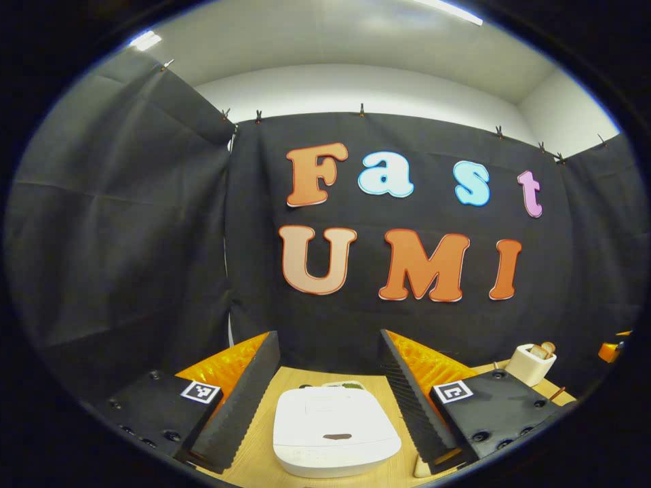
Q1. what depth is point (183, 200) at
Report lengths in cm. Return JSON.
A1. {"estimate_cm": 70.3}

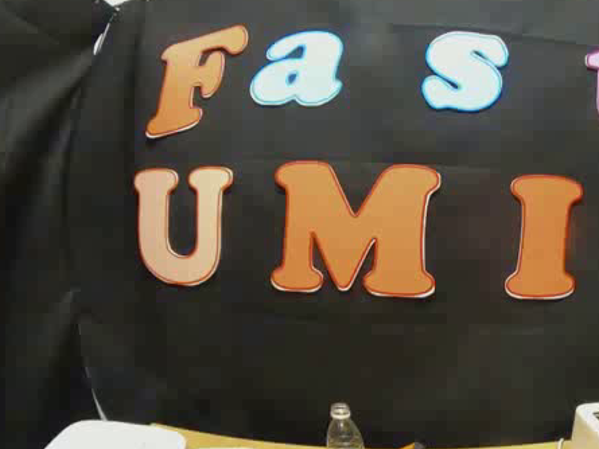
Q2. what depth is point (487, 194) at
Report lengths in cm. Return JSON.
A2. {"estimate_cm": 85.3}

